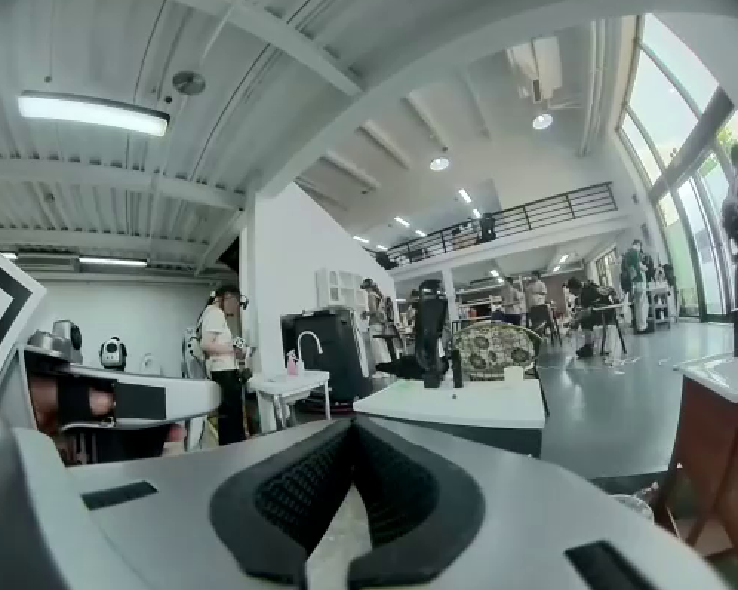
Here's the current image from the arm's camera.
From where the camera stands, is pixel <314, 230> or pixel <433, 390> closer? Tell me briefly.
Pixel <433, 390>, it seems.
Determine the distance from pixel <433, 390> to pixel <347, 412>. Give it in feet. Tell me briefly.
About 4.1 ft apart.
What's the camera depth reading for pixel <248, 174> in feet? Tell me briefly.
6.9 ft.
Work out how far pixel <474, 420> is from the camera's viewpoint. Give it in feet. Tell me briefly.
Maybe 1.9 ft.
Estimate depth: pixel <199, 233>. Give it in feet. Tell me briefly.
Looks like 10.0 ft.
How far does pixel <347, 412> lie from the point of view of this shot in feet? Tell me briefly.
6.3 ft.
